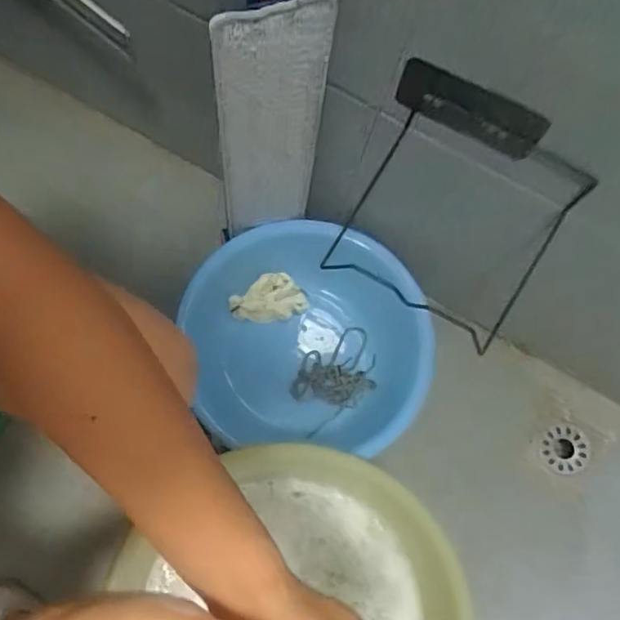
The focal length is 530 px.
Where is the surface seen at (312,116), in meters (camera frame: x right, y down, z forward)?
(-0.003, -0.190, 0.575)

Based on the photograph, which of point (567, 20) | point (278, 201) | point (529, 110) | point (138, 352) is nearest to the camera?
point (138, 352)

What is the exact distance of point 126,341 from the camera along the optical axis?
28.0cm

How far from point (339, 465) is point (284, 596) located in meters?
0.333

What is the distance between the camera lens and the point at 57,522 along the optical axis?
678 millimetres

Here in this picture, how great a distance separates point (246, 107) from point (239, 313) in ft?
0.971

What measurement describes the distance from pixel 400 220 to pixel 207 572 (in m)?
0.518

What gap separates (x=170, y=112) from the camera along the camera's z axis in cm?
75.7

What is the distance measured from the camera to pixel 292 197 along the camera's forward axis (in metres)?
0.692

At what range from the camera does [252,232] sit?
73.3cm

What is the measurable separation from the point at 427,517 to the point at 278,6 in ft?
1.686

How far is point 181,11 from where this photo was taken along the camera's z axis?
0.612 meters

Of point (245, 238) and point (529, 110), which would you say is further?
point (245, 238)

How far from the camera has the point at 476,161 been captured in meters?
0.580

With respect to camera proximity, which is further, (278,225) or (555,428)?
(555,428)

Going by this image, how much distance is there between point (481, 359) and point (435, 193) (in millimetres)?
297

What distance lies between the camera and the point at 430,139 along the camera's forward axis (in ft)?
1.916

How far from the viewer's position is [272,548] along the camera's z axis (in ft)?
0.914

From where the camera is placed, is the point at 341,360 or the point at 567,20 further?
the point at 341,360

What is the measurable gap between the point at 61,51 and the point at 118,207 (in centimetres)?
22.2

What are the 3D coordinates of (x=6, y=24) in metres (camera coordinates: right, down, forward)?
(-0.445, -0.410, 0.780)

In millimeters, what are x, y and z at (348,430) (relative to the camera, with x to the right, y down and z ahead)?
(49, 169, 727)

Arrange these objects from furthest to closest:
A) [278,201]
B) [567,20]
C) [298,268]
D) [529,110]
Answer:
[298,268] → [278,201] → [529,110] → [567,20]
